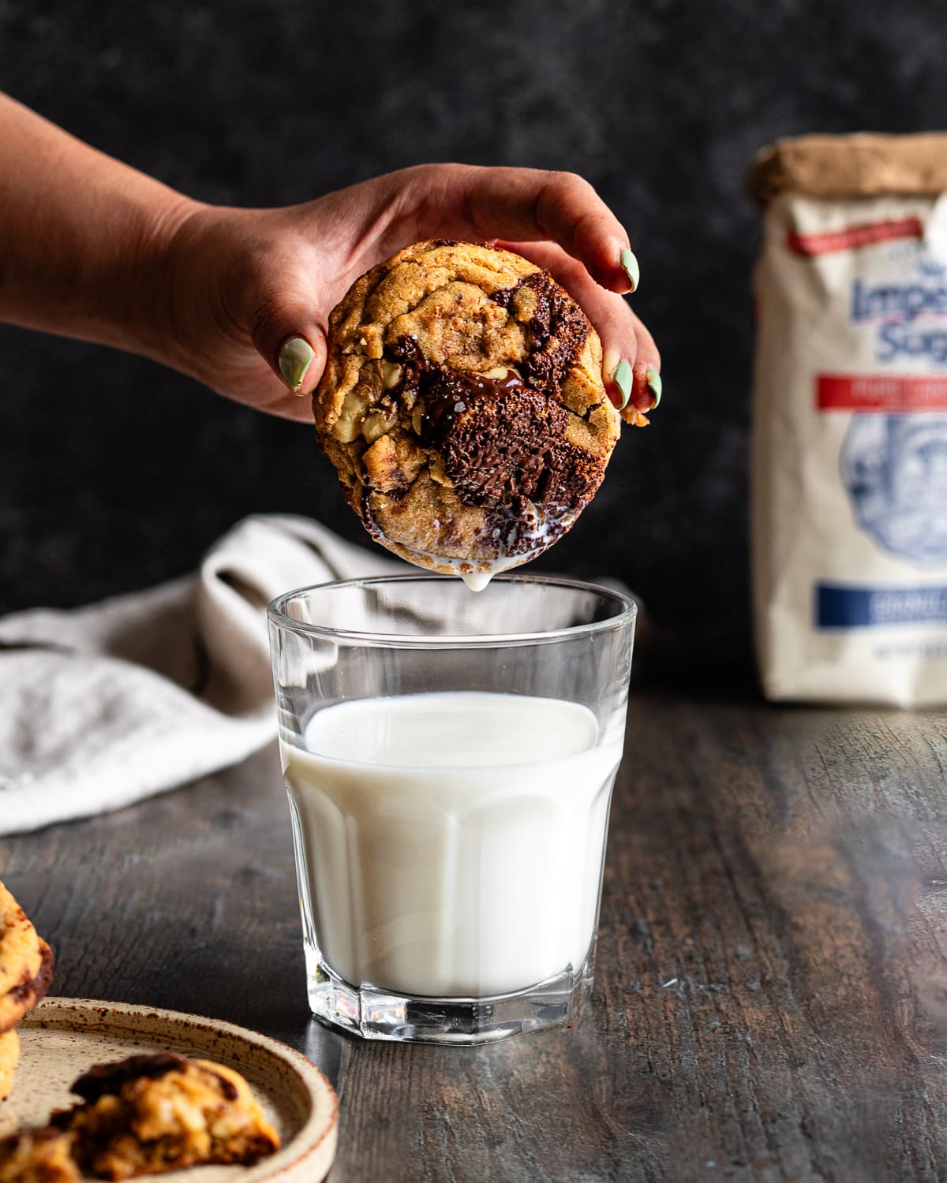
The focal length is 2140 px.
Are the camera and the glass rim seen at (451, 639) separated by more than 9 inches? yes
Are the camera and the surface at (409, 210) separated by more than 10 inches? yes
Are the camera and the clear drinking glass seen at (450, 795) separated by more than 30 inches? no
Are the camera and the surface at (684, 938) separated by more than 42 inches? no
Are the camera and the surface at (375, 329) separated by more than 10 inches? yes
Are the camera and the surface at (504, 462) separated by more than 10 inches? yes
